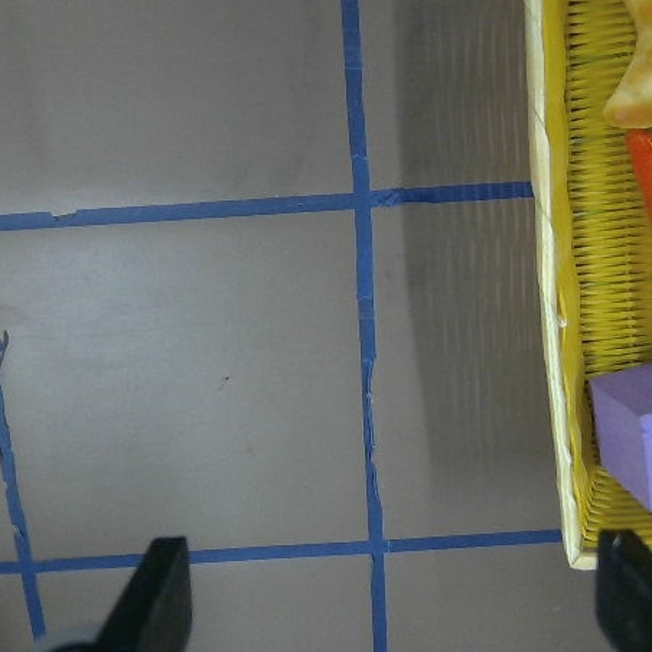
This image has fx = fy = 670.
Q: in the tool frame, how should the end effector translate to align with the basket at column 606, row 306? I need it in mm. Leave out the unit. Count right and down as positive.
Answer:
[154, -34]
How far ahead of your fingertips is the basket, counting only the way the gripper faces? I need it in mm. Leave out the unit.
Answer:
261
